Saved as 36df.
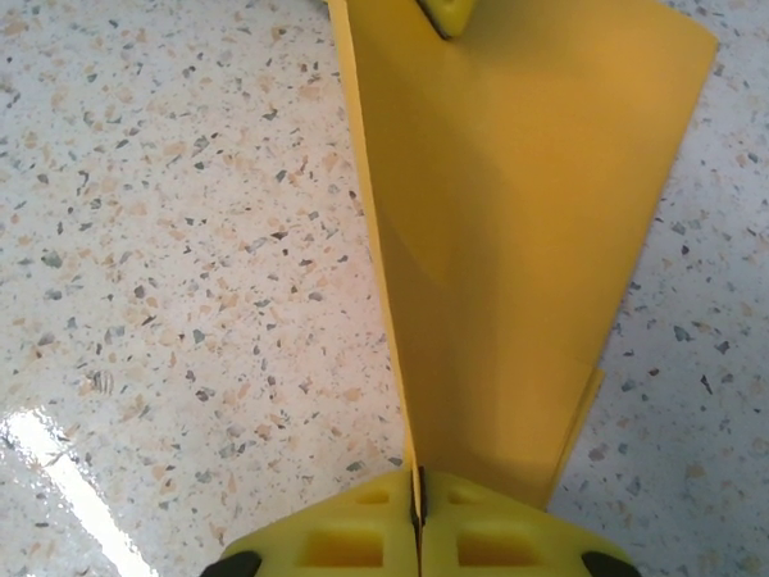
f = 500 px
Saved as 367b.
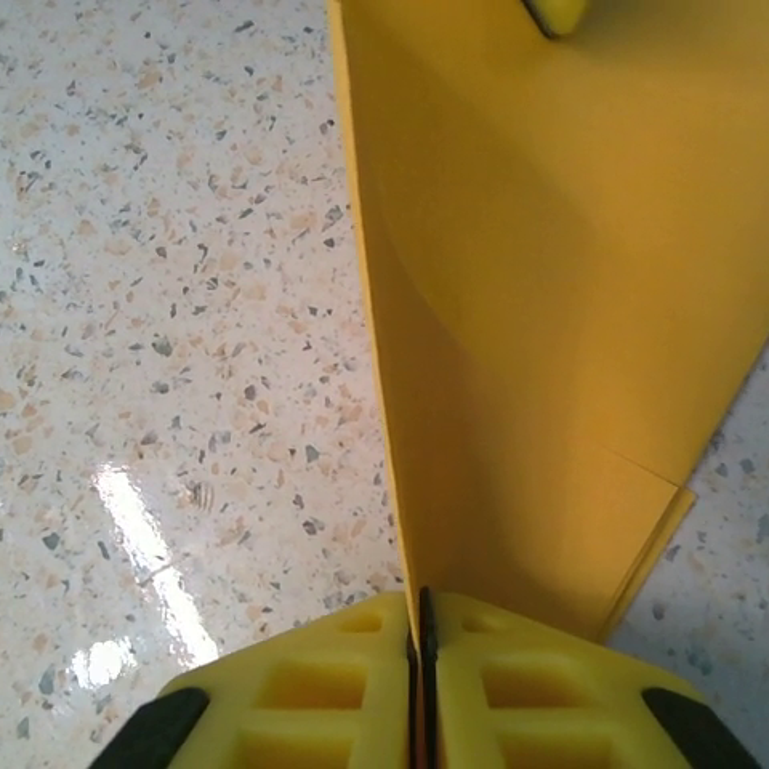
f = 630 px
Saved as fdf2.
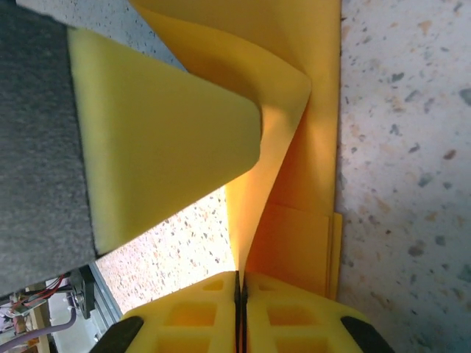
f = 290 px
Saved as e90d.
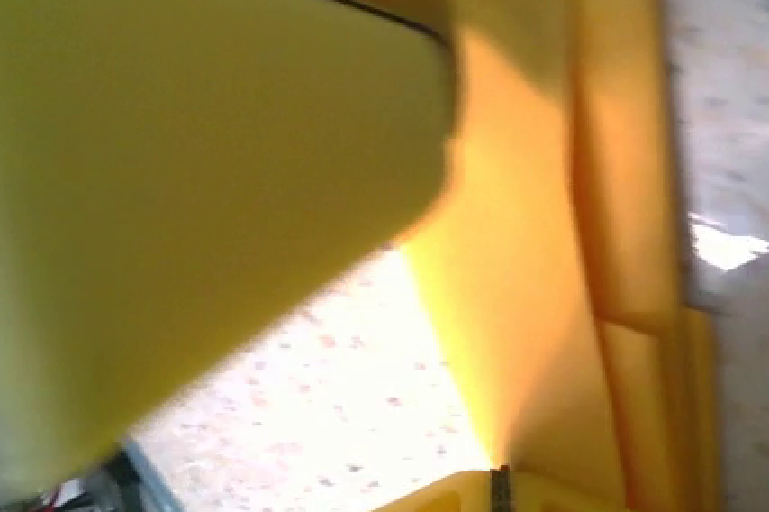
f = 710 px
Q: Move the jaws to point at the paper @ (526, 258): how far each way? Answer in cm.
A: Right: 0.3 centimetres, up: 3.4 centimetres.
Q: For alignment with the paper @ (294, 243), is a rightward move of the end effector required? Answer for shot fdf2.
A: Yes.
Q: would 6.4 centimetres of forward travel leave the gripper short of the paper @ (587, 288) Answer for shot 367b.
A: No.
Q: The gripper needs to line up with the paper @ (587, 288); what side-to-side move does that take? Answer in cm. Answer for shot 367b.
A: Right: 2.9 centimetres.
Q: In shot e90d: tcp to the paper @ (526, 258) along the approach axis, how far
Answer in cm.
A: Approximately 0.6 centimetres.
